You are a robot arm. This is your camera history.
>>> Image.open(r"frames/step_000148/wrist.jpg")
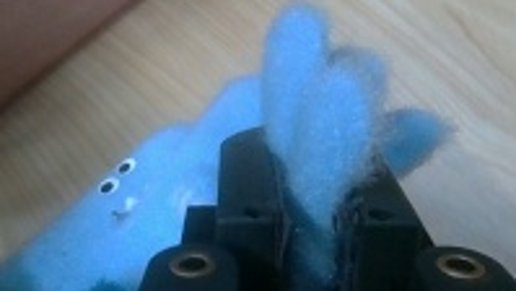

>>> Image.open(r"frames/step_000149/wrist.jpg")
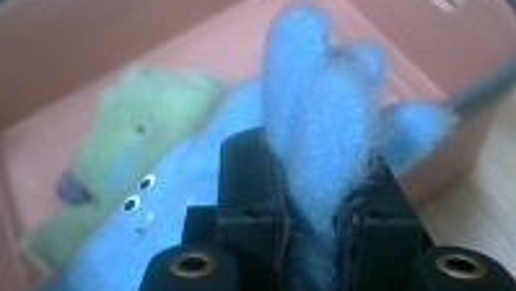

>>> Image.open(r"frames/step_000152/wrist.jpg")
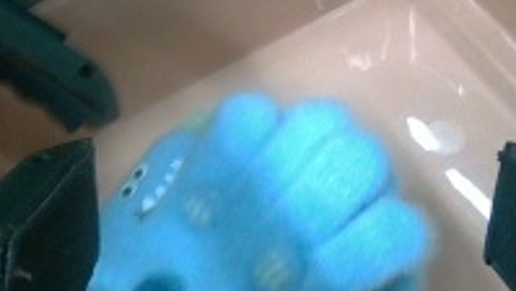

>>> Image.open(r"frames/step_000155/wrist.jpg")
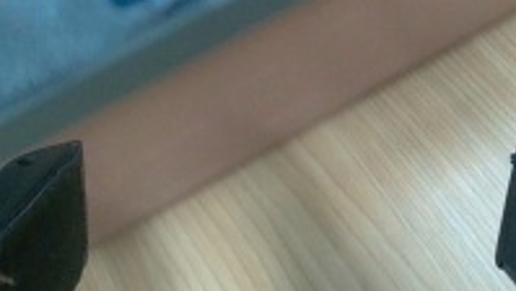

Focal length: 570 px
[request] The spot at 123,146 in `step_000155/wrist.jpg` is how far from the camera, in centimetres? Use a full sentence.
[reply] Looking through the camera, the spot at 123,146 in `step_000155/wrist.jpg` is about 17.4 centimeters away.
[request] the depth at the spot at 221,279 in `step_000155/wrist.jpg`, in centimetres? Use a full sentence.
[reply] Relative to the camera, the spot at 221,279 in `step_000155/wrist.jpg` sits at a depth of 19.8 centimeters.
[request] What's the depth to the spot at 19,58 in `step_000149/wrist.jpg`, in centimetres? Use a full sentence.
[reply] The distance from the camera to the spot at 19,58 in `step_000149/wrist.jpg` is 31.1 centimeters.
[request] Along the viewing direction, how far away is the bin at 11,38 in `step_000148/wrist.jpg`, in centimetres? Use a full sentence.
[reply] The camera sees the bin at 11,38 in `step_000148/wrist.jpg` at a depth of 24.9 centimeters.
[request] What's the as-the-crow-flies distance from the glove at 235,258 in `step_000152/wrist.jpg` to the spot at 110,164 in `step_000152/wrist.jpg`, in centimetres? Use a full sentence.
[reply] The actual distance between the glove at 235,258 in `step_000152/wrist.jpg` and the spot at 110,164 in `step_000152/wrist.jpg` is close to 12.3 centimeters.
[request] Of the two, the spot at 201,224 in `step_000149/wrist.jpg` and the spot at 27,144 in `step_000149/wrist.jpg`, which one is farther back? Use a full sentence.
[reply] Of the pair the spot at 201,224 in `step_000149/wrist.jpg` and the spot at 27,144 in `step_000149/wrist.jpg`, the one farther out is the spot at 27,144 in `step_000149/wrist.jpg`.
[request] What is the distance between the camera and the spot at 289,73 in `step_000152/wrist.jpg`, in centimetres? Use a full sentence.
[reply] From the lens, the spot at 289,73 in `step_000152/wrist.jpg` is about 25.9 centimeters away.
